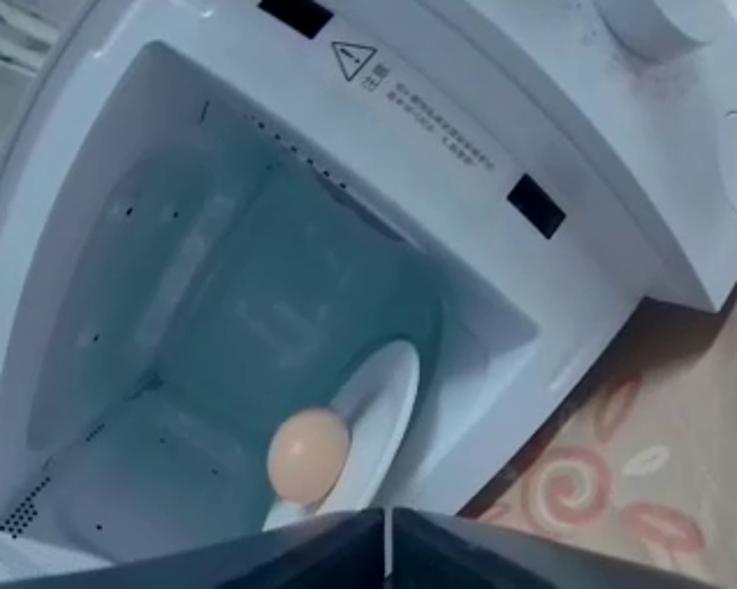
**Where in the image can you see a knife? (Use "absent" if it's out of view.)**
absent

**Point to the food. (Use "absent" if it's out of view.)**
column 309, row 451

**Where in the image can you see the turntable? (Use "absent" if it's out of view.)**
absent

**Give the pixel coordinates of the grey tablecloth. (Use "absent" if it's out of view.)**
absent

